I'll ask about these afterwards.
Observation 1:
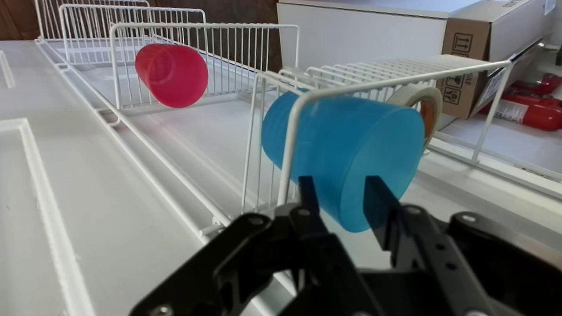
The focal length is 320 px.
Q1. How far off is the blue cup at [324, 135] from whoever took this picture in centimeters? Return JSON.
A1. {"estimate_cm": 18.8}

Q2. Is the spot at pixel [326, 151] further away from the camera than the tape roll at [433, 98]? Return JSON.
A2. {"estimate": false}

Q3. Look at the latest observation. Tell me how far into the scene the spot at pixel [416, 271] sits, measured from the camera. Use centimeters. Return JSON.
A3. {"estimate_cm": 9.6}

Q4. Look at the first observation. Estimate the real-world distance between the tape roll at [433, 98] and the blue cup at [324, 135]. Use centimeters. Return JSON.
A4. {"estimate_cm": 17.2}

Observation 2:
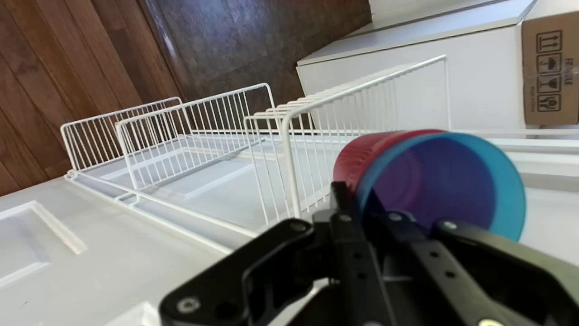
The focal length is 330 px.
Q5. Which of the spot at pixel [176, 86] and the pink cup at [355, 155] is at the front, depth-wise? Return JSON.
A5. {"estimate": "pink cup at [355, 155]"}

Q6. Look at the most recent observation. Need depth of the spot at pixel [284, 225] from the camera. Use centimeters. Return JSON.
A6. {"estimate_cm": 11.9}

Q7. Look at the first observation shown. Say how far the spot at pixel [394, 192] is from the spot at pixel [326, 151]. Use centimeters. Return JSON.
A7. {"estimate_cm": 6.5}

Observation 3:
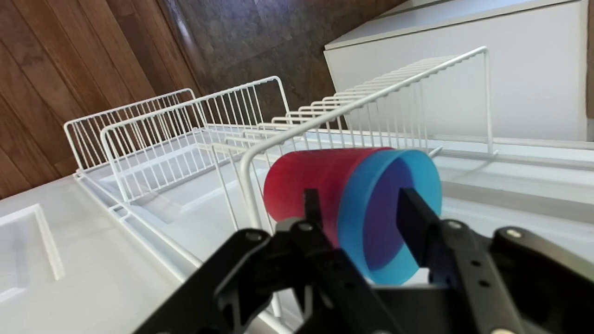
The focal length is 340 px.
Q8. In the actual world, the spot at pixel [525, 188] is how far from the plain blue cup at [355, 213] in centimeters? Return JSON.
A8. {"estimate_cm": 20.7}

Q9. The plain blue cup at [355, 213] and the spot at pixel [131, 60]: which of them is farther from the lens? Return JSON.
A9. {"estimate": "spot at pixel [131, 60]"}

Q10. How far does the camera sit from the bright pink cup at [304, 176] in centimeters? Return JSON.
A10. {"estimate_cm": 20.5}

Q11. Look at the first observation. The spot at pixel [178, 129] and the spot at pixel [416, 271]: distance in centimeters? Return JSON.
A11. {"estimate_cm": 42.6}

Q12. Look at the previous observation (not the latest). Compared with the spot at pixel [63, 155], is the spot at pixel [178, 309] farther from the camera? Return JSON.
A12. {"estimate": false}

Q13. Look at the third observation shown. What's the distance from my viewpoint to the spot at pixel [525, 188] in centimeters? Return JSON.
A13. {"estimate_cm": 29.3}

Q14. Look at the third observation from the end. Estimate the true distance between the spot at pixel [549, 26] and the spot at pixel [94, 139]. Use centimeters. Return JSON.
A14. {"estimate_cm": 145.9}

